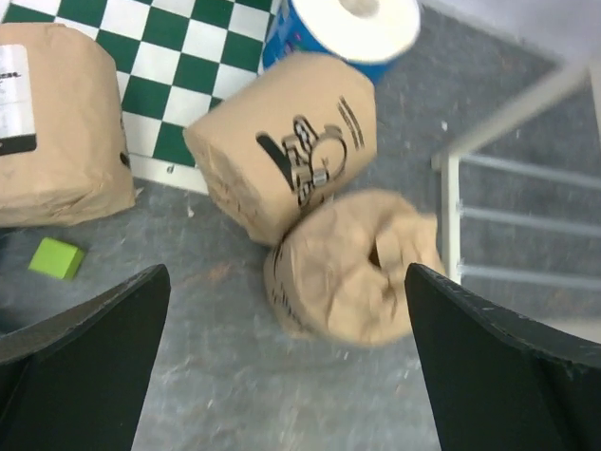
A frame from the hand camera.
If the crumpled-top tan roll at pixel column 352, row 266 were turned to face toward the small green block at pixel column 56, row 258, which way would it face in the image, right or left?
left

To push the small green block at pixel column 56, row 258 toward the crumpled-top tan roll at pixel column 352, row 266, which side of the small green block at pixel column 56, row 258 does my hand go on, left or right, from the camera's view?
left

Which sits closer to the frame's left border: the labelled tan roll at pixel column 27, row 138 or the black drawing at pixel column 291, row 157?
the labelled tan roll

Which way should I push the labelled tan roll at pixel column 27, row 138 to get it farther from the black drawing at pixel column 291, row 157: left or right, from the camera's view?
left

